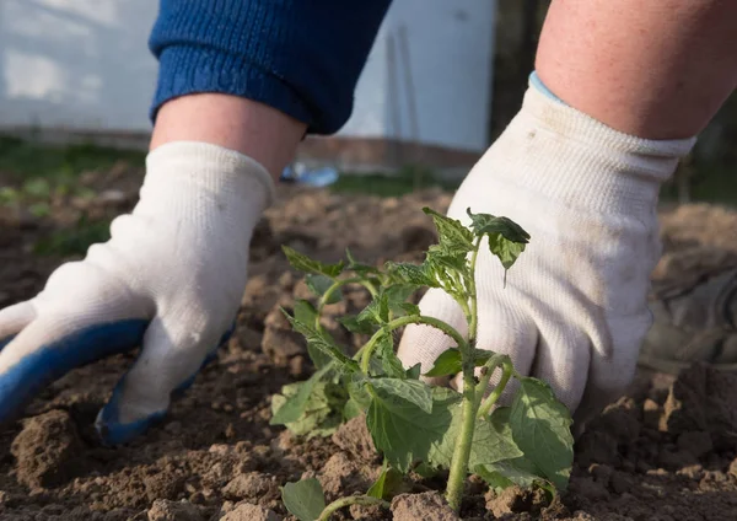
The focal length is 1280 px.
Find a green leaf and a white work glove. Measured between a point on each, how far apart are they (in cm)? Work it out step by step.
Green leaf: at (543, 430), depth ≈ 58.4 cm
White work glove: at (564, 251), depth ≈ 66.4 cm
Gap across the image ≈ 8.5 cm
Depth gap = 66.4 - 58.4 = 8.0 cm
Distance = √(gap across the image² + depth gap²) = √(8.5² + 8.0²) = 11.7 cm
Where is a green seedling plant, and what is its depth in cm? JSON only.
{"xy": [407, 395], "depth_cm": 54.7}
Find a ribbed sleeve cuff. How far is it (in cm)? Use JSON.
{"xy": [222, 80], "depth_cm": 76.8}
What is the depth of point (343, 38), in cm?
82.9
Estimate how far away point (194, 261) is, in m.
0.721
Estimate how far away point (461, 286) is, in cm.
56.8
